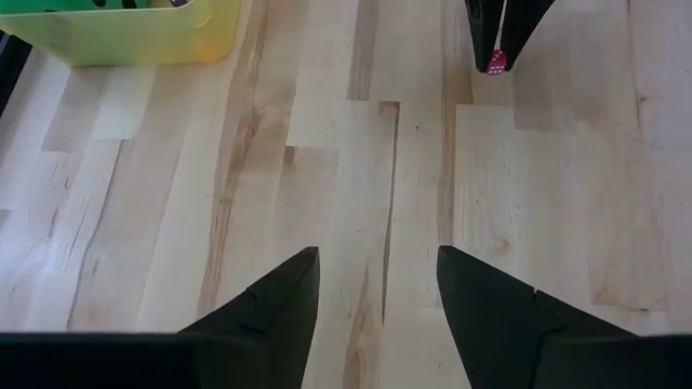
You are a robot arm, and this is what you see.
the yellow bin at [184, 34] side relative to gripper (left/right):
Left.
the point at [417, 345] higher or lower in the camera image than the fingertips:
Lower.
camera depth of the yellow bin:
27 cm.
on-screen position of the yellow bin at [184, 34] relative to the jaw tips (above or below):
Above.
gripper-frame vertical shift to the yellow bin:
Up 8 cm.
